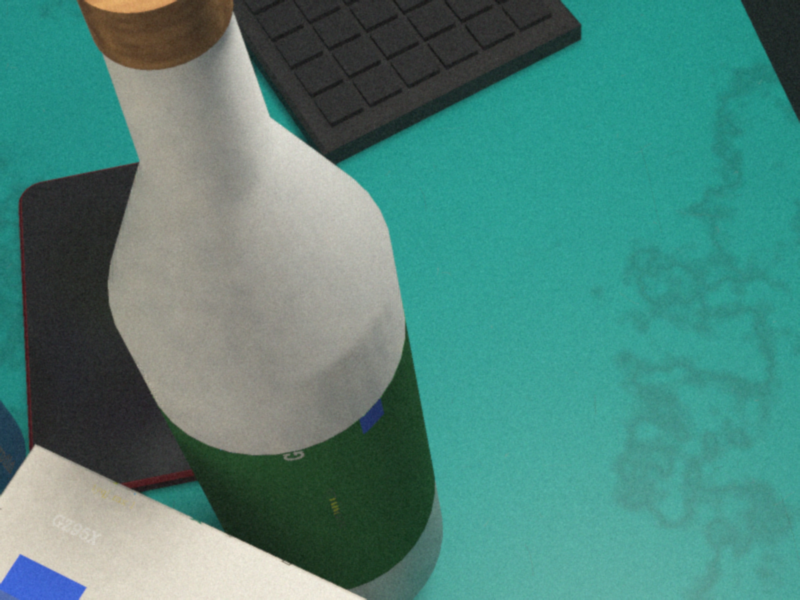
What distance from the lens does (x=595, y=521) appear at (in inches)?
21.07

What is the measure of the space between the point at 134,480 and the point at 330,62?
0.20m

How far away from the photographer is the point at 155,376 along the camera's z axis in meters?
0.37

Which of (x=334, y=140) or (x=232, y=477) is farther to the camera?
(x=334, y=140)

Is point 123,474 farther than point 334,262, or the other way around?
point 123,474

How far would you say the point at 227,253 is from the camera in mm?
340

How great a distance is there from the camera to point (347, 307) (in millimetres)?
364

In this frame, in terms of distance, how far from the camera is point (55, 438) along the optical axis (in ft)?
1.85

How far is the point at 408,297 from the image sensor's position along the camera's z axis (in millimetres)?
593

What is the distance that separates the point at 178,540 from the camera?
388mm

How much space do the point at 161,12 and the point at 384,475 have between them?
0.19m

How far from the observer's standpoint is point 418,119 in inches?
24.97

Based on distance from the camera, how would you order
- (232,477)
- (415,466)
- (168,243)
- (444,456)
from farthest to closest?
(444,456), (415,466), (232,477), (168,243)

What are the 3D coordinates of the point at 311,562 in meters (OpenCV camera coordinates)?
(-0.028, 0.084, 0.465)

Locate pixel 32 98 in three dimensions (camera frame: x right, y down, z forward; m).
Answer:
(-0.169, -0.092, 0.667)

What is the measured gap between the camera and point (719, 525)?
0.53 metres

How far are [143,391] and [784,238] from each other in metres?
0.27

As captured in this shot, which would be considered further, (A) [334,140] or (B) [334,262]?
(A) [334,140]

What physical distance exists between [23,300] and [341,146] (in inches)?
5.81

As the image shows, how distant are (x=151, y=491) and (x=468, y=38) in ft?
0.79

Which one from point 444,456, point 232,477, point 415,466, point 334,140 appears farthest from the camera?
point 334,140

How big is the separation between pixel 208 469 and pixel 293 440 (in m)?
0.04

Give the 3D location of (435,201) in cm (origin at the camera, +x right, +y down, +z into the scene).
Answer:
(1.5, -4.2, 61.6)
